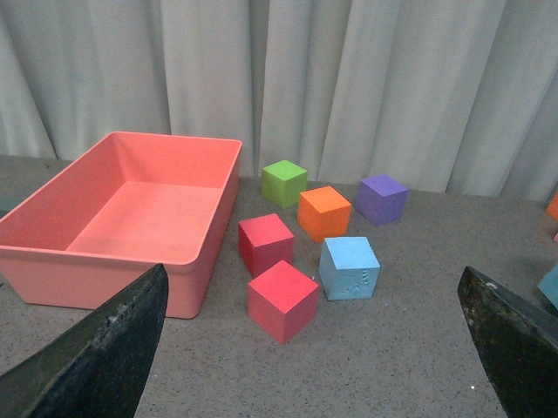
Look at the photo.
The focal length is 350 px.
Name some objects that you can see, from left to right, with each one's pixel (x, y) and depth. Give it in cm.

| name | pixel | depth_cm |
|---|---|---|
| pink bin | [132, 203] | 62.6 |
| red cube | [264, 241] | 46.3 |
| green cube | [282, 182] | 61.1 |
| red cube | [282, 300] | 38.1 |
| orange cube | [323, 212] | 53.4 |
| light blue cube | [349, 268] | 43.0 |
| purple cube | [381, 198] | 58.6 |
| light blue cube | [548, 286] | 47.7 |
| orange cube | [552, 209] | 67.4 |

